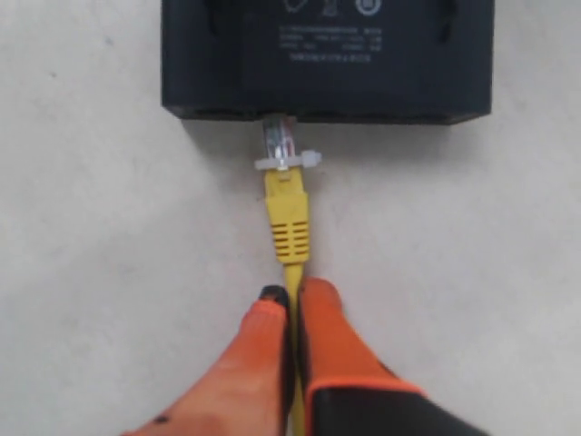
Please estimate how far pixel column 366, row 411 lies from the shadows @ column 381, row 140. 94 millimeters.
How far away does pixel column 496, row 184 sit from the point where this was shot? 143 millimeters.
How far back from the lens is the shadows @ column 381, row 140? 141 millimeters.
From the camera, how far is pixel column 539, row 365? 145 millimeters.
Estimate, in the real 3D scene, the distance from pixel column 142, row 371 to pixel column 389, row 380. 93 millimeters.
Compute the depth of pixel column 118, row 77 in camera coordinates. 134 millimeters.
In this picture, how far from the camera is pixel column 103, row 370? 137 millimeters.
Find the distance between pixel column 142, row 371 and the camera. 137 millimeters.
